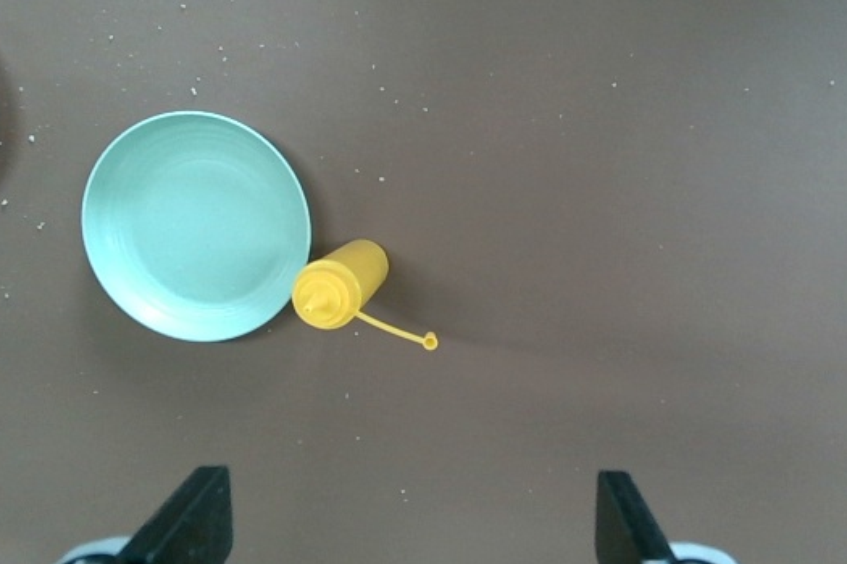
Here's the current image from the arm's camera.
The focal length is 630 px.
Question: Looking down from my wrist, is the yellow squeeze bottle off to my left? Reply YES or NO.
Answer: YES.

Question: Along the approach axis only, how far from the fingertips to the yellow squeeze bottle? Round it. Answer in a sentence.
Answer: It's 25 centimetres.

